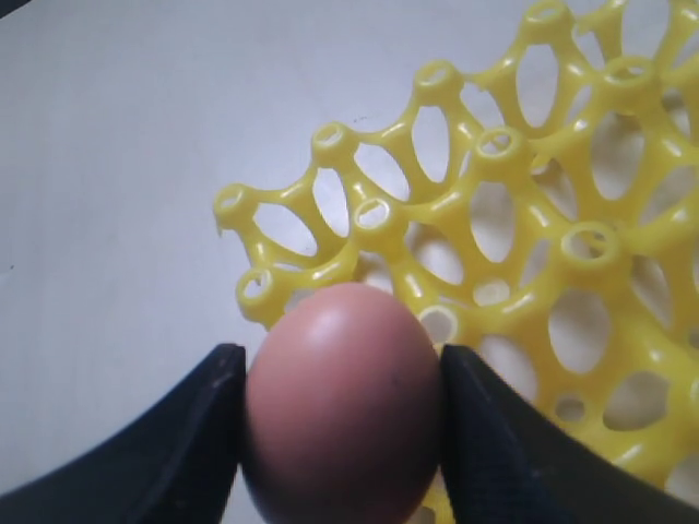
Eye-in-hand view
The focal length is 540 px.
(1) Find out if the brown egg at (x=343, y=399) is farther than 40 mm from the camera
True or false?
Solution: True.
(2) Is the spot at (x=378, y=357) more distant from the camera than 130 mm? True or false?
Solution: False.
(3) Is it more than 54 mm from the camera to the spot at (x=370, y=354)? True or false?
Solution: True.
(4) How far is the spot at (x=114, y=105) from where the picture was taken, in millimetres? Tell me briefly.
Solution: Depth: 377 mm.
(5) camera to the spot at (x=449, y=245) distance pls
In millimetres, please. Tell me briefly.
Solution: Around 225 mm.
